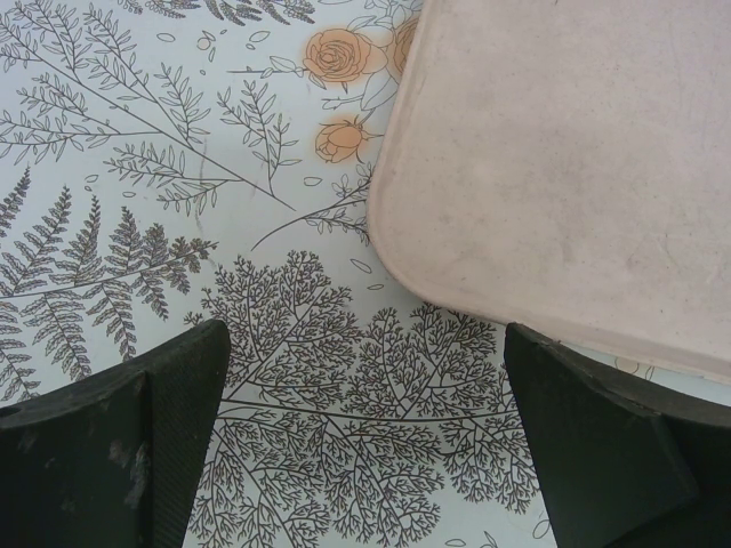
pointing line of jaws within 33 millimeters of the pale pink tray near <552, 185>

no

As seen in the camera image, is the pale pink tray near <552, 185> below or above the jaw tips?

above

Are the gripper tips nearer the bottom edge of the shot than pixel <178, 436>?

no

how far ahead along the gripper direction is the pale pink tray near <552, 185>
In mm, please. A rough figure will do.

56 millimeters

